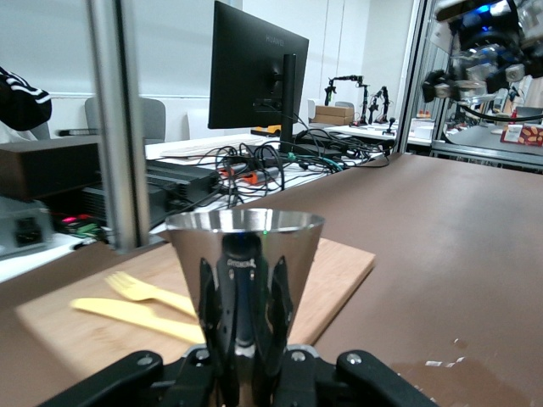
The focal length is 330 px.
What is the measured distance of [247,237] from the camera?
8.1cm

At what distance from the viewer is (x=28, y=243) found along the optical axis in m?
0.435

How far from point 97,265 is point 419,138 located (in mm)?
1878

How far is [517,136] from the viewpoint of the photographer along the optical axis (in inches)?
80.88

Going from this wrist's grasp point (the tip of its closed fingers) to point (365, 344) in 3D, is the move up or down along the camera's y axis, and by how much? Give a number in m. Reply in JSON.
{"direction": "down", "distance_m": 0.068}

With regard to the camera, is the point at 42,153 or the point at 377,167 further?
the point at 377,167

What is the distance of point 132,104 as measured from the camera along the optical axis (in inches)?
15.26

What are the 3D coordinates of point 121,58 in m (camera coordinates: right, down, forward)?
(-0.170, -0.166, 0.363)

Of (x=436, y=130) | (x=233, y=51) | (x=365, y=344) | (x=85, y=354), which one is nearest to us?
(x=85, y=354)

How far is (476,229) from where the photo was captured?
608 mm

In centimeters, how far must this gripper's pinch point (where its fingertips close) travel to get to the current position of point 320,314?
17.4

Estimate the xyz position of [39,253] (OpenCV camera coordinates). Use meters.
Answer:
(-0.319, 0.064, 0.442)

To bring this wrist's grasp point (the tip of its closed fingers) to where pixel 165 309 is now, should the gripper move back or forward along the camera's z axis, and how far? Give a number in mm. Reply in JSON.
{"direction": "forward", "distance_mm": 145}

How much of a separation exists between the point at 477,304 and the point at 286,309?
1.248ft

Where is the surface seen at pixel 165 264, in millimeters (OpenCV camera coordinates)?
(-130, 68, 392)

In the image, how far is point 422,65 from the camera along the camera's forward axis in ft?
4.093

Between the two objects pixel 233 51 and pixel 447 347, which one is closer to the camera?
pixel 447 347

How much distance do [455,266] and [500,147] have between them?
1714 millimetres

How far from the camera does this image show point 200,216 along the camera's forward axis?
13.0 centimetres

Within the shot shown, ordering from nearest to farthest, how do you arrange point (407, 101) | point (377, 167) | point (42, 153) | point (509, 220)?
point (42, 153) → point (509, 220) → point (377, 167) → point (407, 101)

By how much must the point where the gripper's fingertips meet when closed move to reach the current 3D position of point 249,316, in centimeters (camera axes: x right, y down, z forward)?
(0.4, -3.3, -7.7)

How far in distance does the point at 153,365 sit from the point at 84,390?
21 mm

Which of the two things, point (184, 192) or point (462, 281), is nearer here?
point (462, 281)

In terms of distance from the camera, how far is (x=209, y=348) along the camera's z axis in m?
0.097

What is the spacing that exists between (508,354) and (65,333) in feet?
1.321

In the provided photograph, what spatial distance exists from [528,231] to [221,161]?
684 mm

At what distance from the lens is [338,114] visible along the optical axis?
8.599ft
